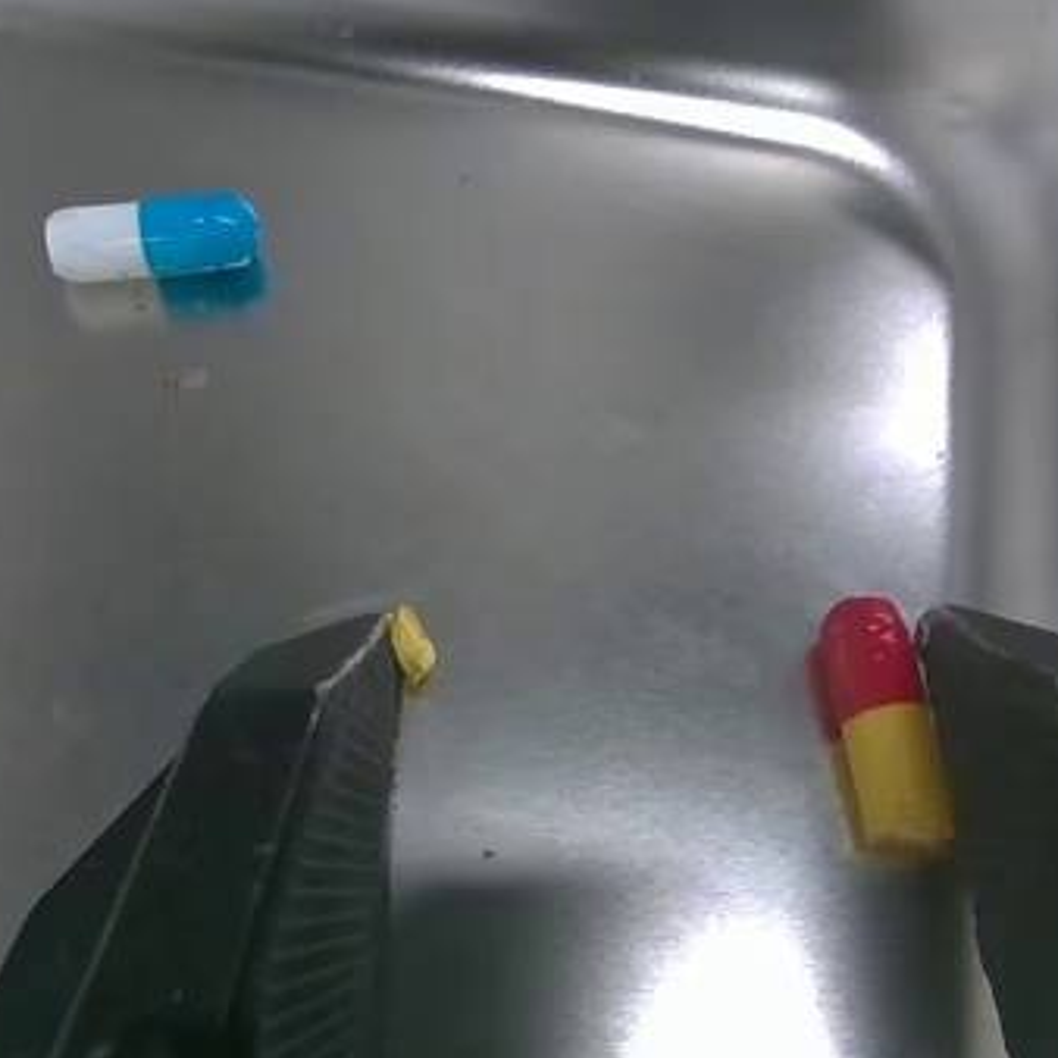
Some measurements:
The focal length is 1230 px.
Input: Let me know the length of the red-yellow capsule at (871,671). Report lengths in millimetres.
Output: It's about 21 mm long.
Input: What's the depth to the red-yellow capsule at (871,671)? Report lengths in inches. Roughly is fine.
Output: It's about 4 in away.
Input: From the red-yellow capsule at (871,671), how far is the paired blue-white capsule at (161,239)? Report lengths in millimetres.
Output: Looks like 77 mm.
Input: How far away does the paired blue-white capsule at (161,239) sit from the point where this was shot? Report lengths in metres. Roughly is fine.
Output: Approximately 0.12 m.
